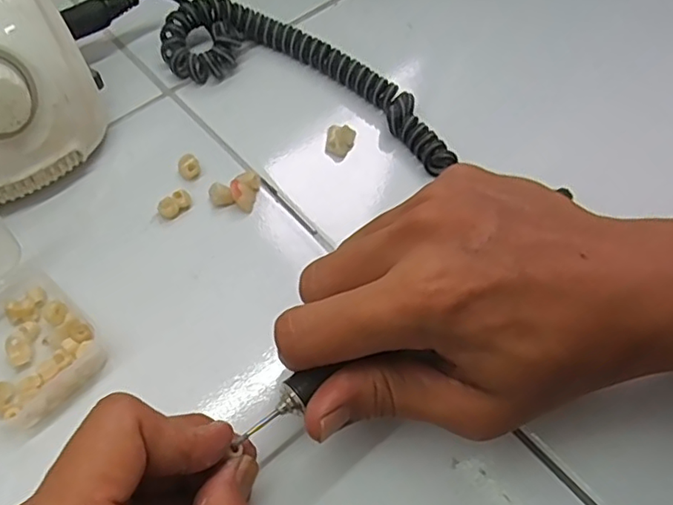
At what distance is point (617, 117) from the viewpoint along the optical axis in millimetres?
735

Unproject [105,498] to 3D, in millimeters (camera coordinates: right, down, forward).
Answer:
(-64, 68, 147)

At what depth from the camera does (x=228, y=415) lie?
0.778 feet

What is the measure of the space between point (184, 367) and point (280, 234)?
3.30 inches

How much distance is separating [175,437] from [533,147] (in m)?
0.802

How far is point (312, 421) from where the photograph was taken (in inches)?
7.99

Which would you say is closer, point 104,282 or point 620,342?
point 620,342

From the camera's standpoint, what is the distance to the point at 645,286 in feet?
0.687

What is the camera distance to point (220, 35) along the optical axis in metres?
0.334

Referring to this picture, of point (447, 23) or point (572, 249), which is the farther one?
point (447, 23)

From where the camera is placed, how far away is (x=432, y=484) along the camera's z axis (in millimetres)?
233

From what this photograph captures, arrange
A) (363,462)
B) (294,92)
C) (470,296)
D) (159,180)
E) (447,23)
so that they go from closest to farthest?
(470,296), (363,462), (159,180), (294,92), (447,23)

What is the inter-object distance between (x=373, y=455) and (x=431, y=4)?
707mm

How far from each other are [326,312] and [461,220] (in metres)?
0.056

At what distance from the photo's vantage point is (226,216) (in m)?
0.290

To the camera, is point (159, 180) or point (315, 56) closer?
point (159, 180)

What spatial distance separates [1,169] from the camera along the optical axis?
0.257 meters

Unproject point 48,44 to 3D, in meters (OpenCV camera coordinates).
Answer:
(-0.132, -0.095, 0.261)

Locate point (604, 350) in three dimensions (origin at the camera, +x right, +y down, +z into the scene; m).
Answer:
(0.090, 0.034, 0.202)

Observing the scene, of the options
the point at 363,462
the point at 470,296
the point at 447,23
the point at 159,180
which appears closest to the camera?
the point at 470,296

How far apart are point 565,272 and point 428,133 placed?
0.138 metres

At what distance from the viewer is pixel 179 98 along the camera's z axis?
0.330m
